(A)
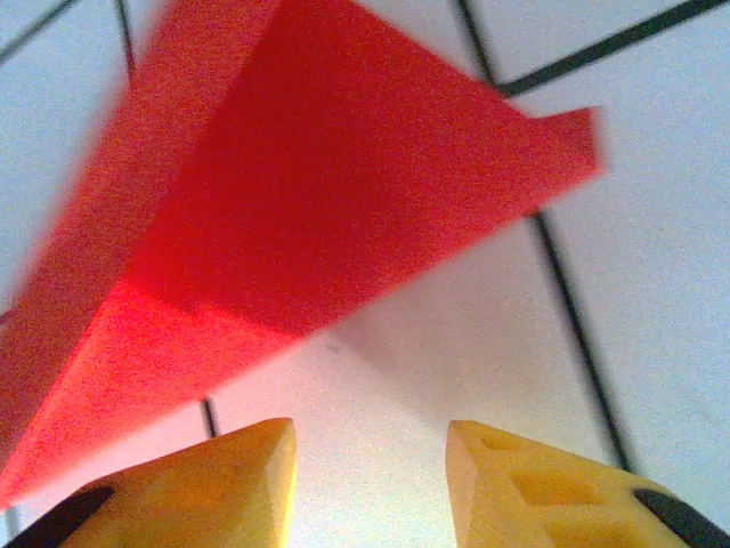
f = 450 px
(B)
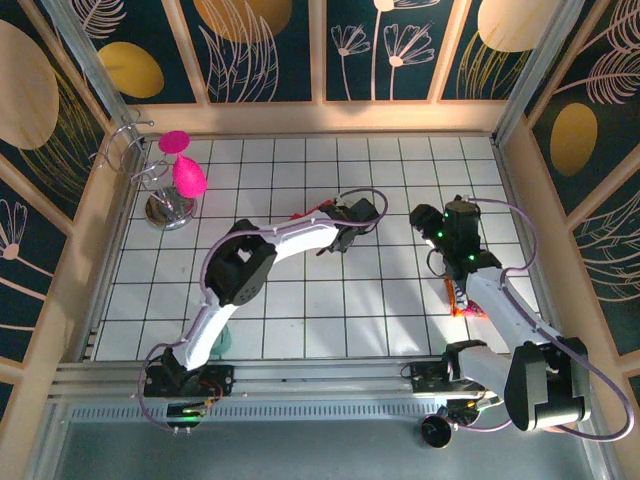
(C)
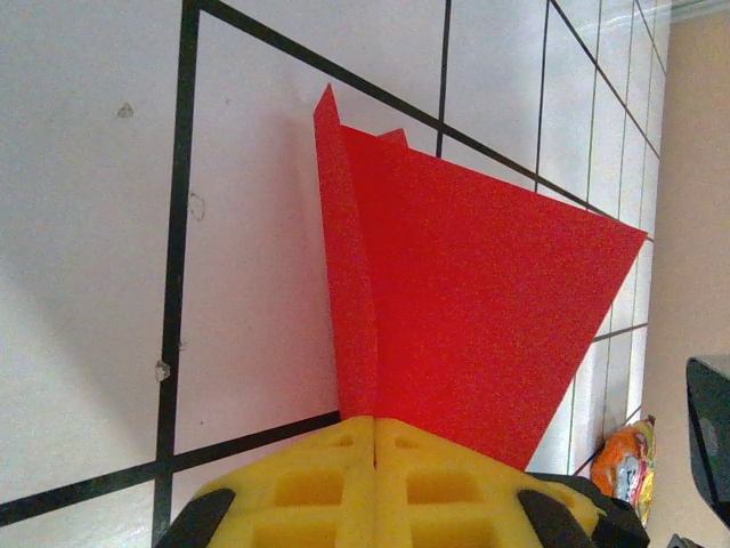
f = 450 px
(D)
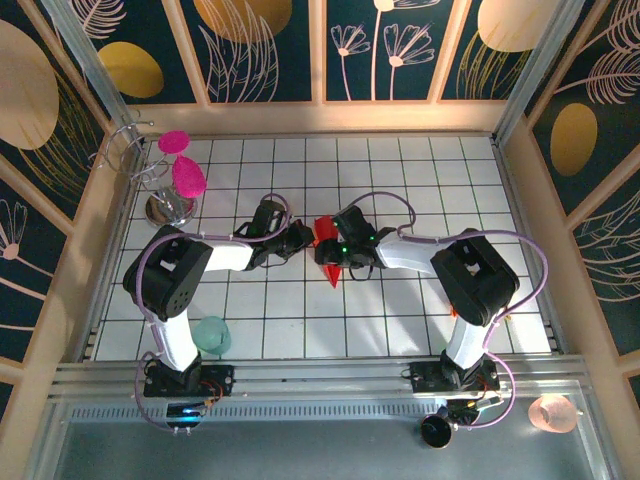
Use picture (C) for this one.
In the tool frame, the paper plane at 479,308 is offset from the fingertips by 3 cm to the right, 0 cm up and 5 cm forward.
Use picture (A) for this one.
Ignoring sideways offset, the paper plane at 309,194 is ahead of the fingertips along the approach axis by 4 cm.
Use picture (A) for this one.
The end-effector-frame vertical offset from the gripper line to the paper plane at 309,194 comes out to 4 cm up.
